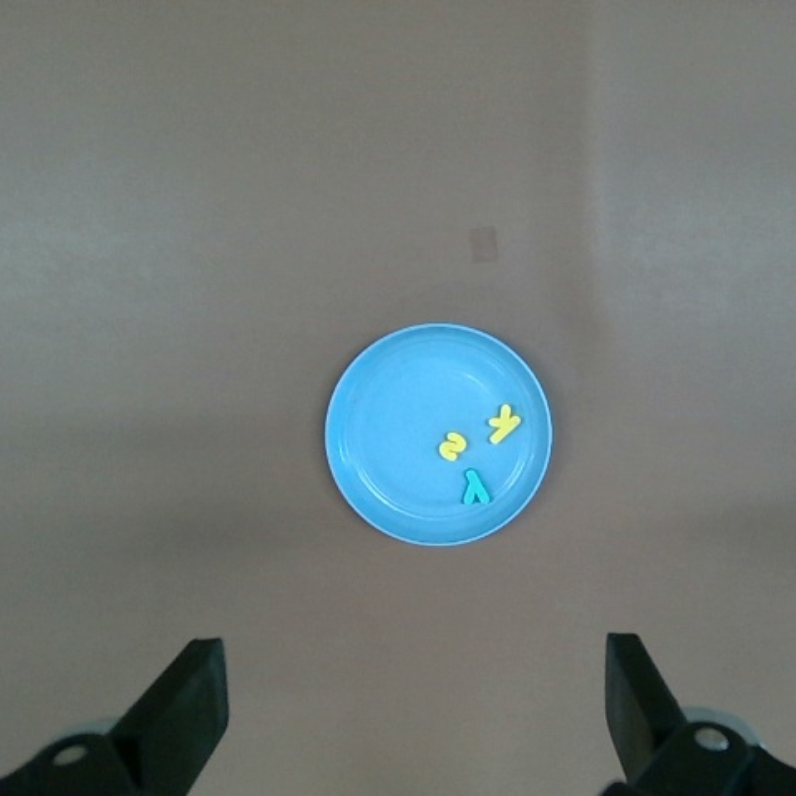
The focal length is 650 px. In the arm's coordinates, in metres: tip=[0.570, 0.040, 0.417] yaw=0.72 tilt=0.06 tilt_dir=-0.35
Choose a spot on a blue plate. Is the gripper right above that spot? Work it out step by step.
Blue plate: at (430, 382)
Going straight down, the gripper lands at: (435, 410)
Error right in the image ≈ -0.004 m
Error up in the image ≈ 0.025 m
Image right, in the arm's axes = (cos(yaw), sin(yaw)) = (cos(0.72), sin(0.72)) = (0.752, 0.659)
Image up, in the arm's axes = (-sin(yaw), cos(yaw)) = (-0.659, 0.752)
Move = error right × image right + error up × image up = -0.004 × (0.752, 0.659) + 0.025 × (-0.659, 0.752) = (-0.019, 0.016) m
Goal = tip + move = (0.570, 0.040) + (-0.019, 0.016) = (0.551, 0.056) m
Length of the move = √((-0.019)² + 0.016²) = 0.025 m
Lined up (within 0.02 m)? 0.025 ≥ 0.02, so no
